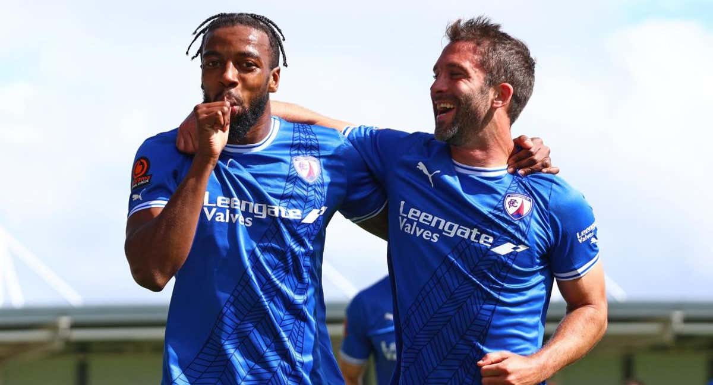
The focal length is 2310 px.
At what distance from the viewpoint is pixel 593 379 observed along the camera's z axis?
33.6m

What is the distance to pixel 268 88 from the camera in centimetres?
968

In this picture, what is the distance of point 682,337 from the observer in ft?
101

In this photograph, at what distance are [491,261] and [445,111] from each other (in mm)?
700

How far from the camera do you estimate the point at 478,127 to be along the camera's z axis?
32.8ft

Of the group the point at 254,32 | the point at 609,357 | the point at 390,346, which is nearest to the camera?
the point at 254,32

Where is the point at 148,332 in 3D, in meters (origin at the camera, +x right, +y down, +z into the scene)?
(-2.55, 1.72, 28.33)

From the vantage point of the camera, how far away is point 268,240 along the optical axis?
9344 mm

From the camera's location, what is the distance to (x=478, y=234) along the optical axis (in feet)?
32.0

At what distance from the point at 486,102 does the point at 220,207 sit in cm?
139

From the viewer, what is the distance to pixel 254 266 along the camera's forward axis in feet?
30.4

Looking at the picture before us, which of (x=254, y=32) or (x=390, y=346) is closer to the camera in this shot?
(x=254, y=32)

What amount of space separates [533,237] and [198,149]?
5.29 feet

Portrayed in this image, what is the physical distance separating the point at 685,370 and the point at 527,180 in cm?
2381

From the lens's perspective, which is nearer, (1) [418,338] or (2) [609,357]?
(1) [418,338]

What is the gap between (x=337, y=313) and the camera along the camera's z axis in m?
27.7

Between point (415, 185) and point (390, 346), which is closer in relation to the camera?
point (415, 185)

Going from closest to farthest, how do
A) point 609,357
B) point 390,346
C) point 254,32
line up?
1. point 254,32
2. point 390,346
3. point 609,357

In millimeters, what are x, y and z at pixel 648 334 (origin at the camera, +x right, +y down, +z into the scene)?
(3704, 1805, 29250)

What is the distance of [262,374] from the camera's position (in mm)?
9203

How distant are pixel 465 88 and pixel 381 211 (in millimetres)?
783

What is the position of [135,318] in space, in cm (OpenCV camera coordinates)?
(-270, 153, 2809)

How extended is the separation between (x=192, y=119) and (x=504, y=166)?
4.69 feet
